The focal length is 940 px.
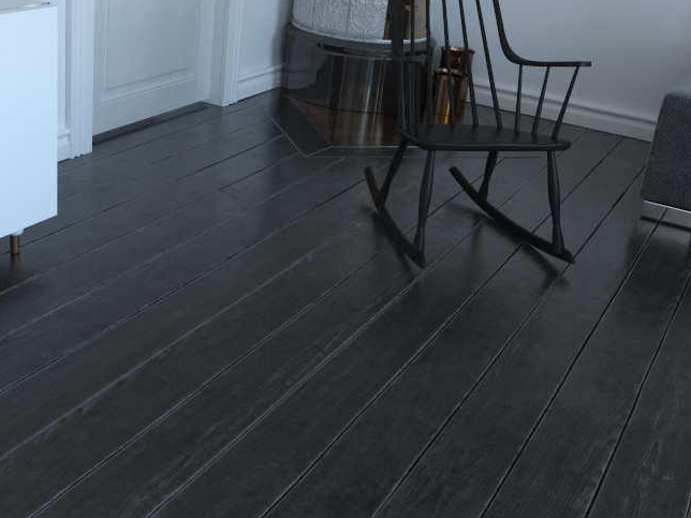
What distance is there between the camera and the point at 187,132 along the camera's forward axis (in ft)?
13.0

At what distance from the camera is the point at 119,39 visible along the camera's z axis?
3.68 metres

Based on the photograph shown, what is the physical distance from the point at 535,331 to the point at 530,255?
539 millimetres

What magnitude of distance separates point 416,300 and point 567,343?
0.43m

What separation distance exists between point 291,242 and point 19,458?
1.31 meters

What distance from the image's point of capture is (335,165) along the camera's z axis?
3.77 metres

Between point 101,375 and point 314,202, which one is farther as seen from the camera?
point 314,202

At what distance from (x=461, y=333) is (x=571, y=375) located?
0.31m

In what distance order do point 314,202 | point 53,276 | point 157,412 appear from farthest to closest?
1. point 314,202
2. point 53,276
3. point 157,412

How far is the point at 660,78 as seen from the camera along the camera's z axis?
451 cm

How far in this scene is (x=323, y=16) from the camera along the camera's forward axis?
4.43 m

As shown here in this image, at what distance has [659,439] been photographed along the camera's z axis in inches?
88.6

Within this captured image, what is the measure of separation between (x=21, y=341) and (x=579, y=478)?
133cm

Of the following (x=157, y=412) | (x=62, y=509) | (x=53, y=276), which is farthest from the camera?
(x=53, y=276)

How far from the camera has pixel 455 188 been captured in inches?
145

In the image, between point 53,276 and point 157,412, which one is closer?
point 157,412

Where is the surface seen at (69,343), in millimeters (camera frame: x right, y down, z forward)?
(-681, 209, 2306)

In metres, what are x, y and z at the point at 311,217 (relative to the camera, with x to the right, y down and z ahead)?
(-0.12, -0.14, 3.24)

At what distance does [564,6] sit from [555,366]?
2620mm

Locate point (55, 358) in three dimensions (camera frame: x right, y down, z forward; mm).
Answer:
(-694, 239, 2238)

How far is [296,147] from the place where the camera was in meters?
3.93

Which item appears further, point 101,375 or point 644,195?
point 644,195

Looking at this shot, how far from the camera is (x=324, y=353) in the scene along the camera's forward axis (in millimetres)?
2420
